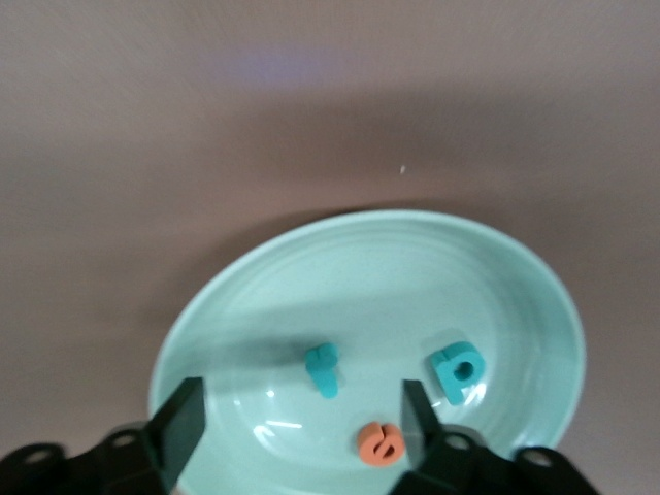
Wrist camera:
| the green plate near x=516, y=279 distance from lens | 0.176 m. |
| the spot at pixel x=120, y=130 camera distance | 0.150 m. |
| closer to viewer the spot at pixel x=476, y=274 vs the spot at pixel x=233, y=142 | The spot at pixel x=233, y=142. |
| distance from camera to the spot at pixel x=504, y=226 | 0.180 m. |
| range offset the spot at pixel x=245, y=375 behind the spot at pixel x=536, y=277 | 0.025 m. |
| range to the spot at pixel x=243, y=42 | 0.143 m. |
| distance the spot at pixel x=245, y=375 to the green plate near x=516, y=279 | 0.133 m. |
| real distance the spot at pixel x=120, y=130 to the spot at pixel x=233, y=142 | 0.042 m. |
